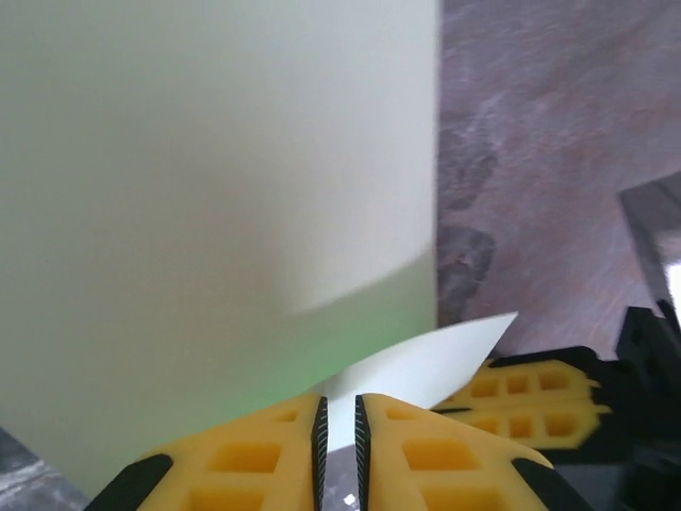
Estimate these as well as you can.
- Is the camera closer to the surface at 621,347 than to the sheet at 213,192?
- No.
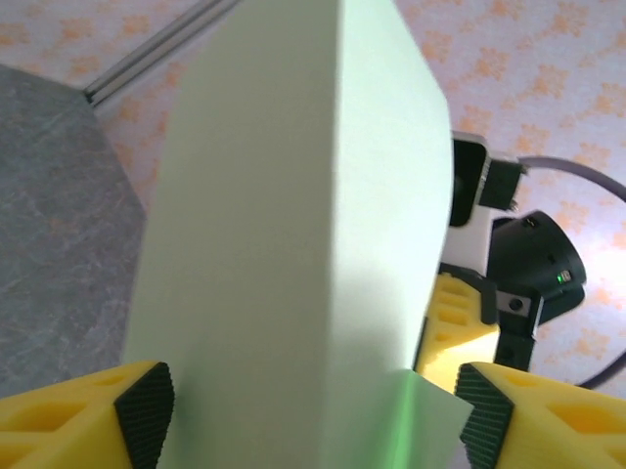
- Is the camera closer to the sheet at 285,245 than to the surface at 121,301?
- Yes.
